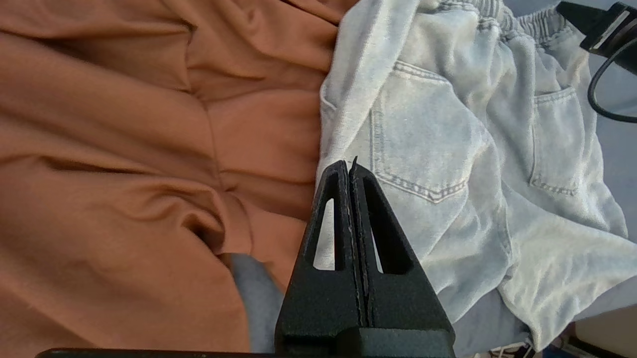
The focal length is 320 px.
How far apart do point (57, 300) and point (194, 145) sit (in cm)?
13.5

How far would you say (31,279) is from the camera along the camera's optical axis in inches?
8.10

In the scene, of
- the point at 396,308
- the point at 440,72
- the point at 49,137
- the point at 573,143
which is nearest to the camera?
the point at 396,308

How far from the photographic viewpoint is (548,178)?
468mm

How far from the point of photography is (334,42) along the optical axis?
30.5cm

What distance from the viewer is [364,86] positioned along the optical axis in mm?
267

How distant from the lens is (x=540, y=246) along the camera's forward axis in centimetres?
43.2

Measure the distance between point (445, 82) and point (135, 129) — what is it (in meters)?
0.297

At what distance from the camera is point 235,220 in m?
0.247

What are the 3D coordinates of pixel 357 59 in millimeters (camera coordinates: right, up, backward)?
(31, 103, -268)

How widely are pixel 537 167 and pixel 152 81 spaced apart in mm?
489

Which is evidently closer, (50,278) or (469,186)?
(50,278)

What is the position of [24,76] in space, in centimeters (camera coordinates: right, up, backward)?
(-18.9, 6.9, -20.8)

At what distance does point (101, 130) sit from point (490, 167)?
0.381m

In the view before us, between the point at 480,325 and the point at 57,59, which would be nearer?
the point at 57,59

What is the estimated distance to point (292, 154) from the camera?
0.979 feet

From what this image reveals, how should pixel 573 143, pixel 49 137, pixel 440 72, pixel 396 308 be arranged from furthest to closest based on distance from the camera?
pixel 573 143 → pixel 440 72 → pixel 49 137 → pixel 396 308

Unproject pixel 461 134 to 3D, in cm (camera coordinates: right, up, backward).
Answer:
(15.0, 5.2, -34.1)

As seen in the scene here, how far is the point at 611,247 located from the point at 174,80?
2.099 ft

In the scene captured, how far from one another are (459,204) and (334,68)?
18.7cm

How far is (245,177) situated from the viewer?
0.284m

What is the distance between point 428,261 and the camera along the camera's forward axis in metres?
0.344
